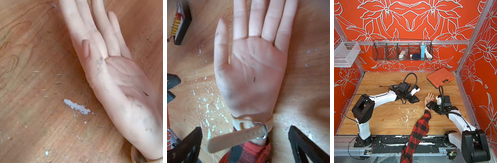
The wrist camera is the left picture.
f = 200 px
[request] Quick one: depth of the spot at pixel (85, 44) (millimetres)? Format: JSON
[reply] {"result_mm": 174}
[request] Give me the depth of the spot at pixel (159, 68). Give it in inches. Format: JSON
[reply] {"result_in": 10.0}
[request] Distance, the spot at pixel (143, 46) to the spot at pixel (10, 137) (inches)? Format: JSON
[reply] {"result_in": 7.3}
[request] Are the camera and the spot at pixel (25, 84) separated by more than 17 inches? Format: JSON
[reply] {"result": false}
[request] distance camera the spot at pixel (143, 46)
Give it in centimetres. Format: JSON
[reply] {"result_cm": 25.5}
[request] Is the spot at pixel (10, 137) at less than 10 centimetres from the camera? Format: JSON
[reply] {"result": false}
